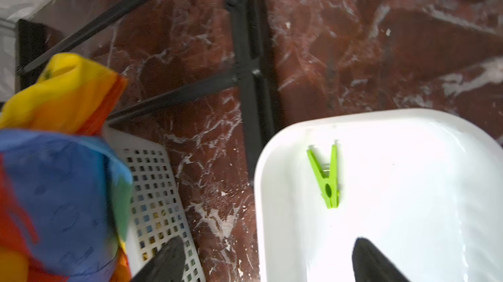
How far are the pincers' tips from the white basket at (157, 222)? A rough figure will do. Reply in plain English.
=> Measured from the fingertips, the white basket at (157, 222) is 0.20 m away.
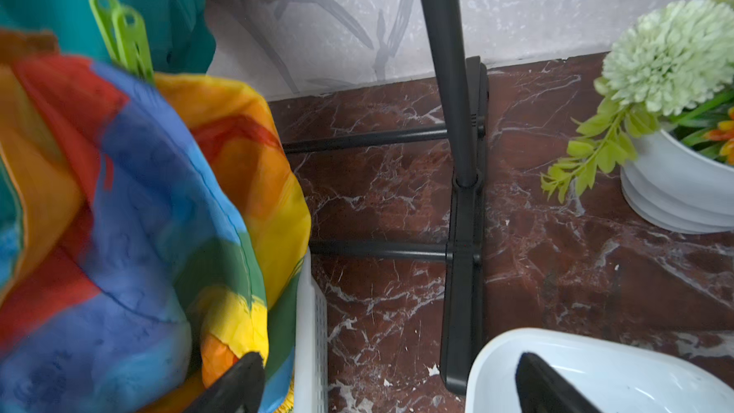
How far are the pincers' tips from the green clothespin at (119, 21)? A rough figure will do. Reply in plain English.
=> Measured from the fingertips, the green clothespin at (119, 21) is 0.19 m away.
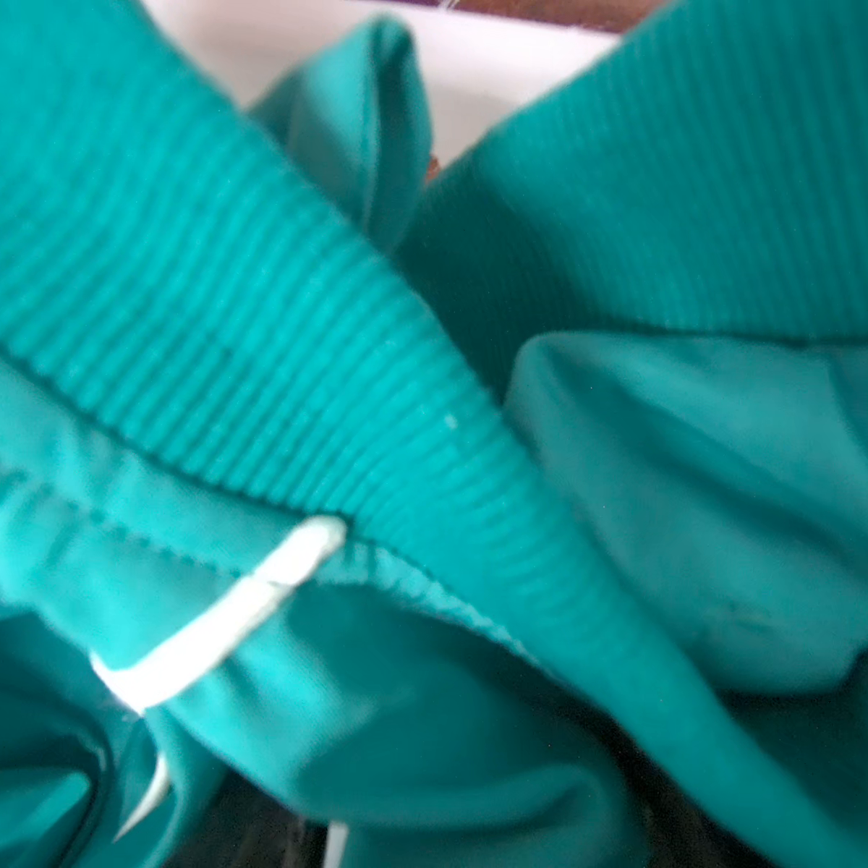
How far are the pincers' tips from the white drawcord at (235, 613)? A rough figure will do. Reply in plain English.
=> Measured from the fingertips, the white drawcord at (235, 613) is 0.06 m away.
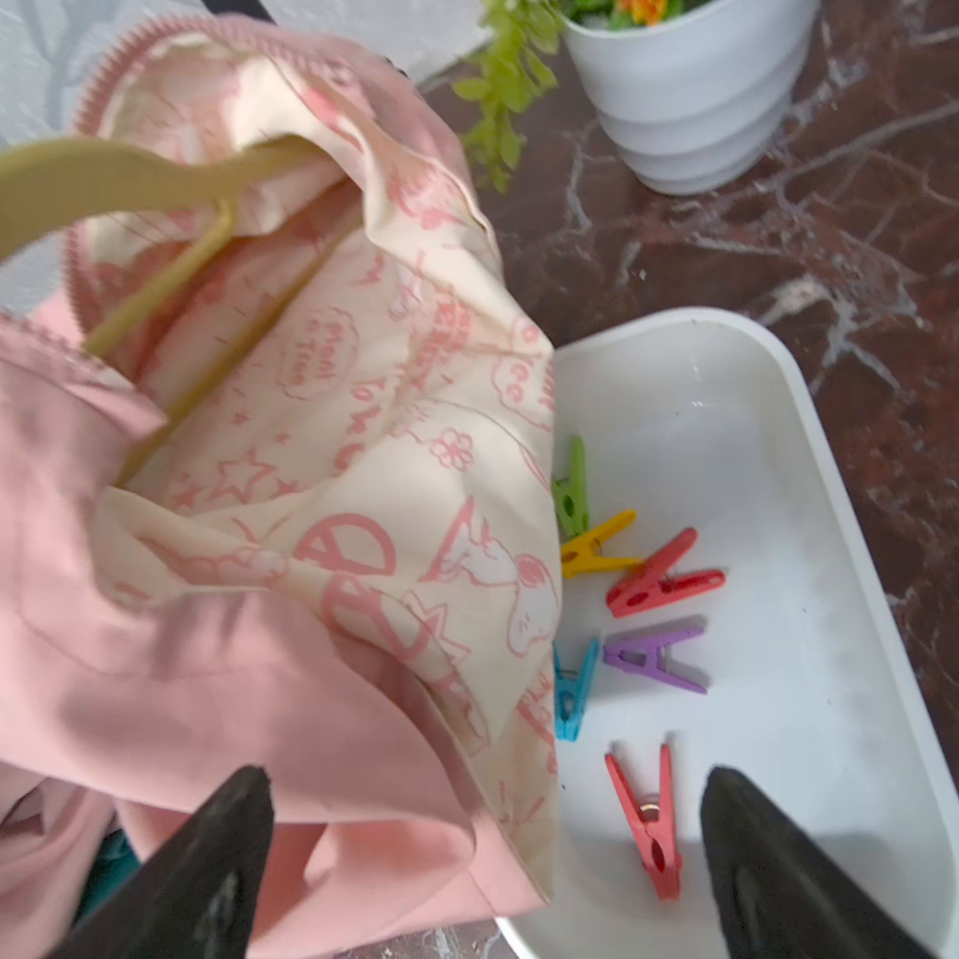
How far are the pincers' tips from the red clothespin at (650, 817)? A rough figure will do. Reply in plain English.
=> Measured from the fingertips, the red clothespin at (650, 817) is 0.20 m away.
